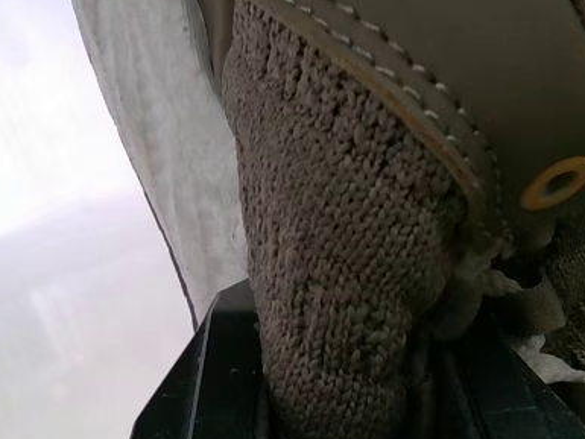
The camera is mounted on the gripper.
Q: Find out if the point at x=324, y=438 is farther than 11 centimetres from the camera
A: nope
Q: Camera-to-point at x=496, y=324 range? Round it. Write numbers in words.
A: eight centimetres
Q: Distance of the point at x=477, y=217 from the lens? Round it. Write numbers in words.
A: six centimetres
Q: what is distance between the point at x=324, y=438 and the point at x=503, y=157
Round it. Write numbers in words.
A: three centimetres
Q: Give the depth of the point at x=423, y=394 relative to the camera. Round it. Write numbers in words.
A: seven centimetres
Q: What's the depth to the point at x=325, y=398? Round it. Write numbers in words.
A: six centimetres
